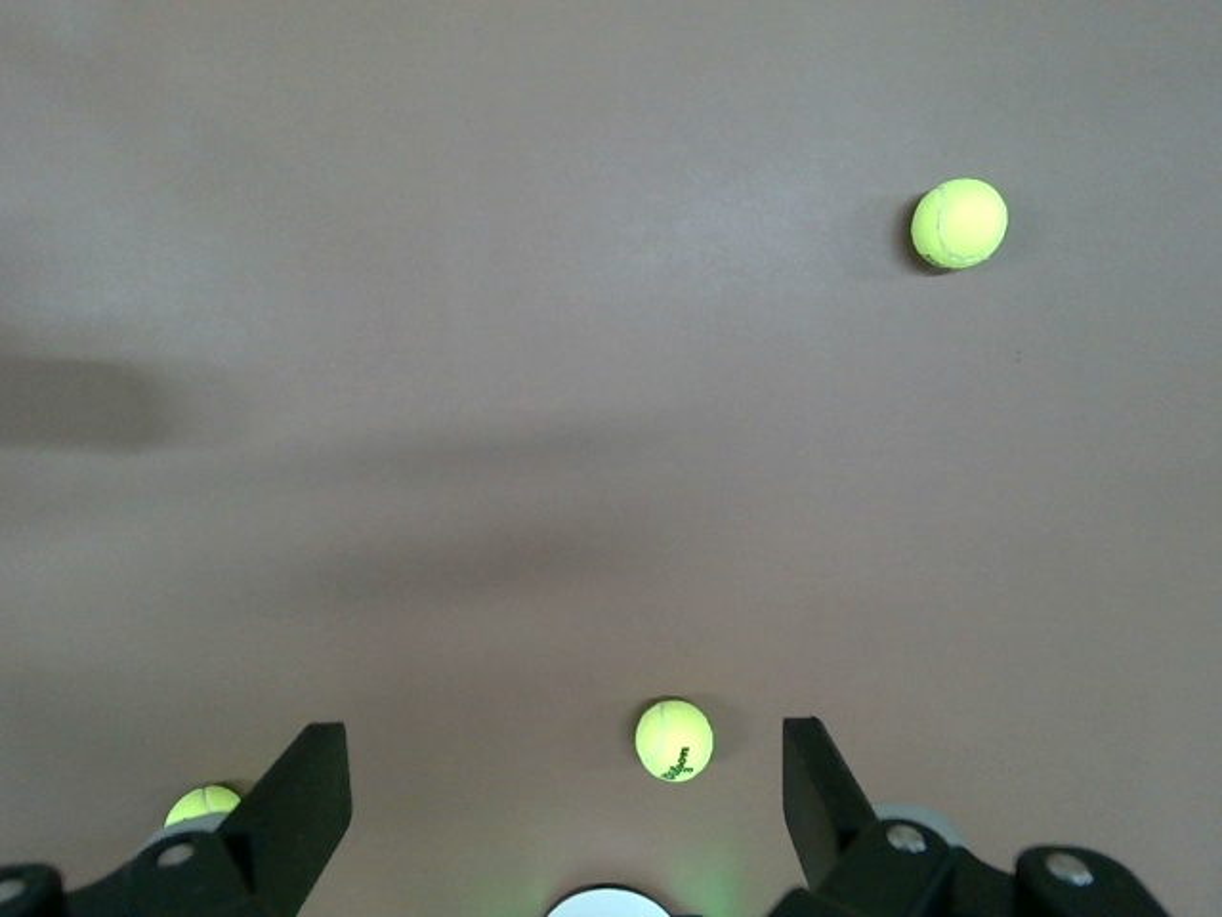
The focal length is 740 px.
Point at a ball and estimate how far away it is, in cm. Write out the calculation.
Pixel: (961, 220)
Edges: (959, 178), (959, 268)
Size in the image = 268 - 178 = 90 px
True size ~ 6.5 cm
Distance = focal length * true size / size in the image = 740 * 6.5 / 90 = 53.4 cm
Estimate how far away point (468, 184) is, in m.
0.597
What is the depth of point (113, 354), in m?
0.633
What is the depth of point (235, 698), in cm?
69.5
